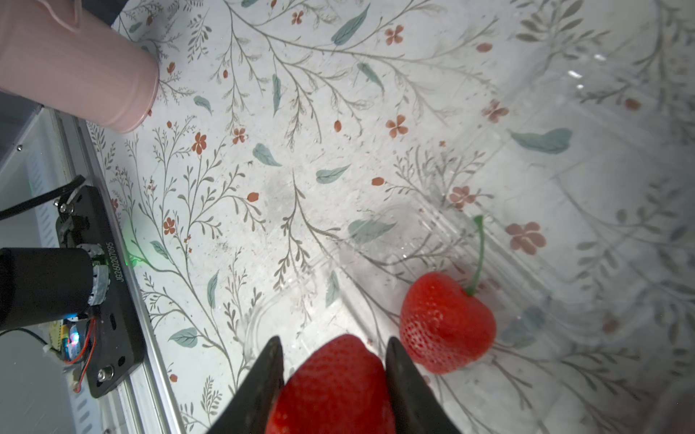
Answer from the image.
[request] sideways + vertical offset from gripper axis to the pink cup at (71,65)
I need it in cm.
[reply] left by 22.2 cm, up by 10.0 cm
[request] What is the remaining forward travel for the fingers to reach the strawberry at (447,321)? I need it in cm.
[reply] 1.8 cm
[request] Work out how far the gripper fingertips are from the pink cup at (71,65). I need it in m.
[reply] 0.295 m
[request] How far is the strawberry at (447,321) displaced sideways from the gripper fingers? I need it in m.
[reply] right by 0.051 m
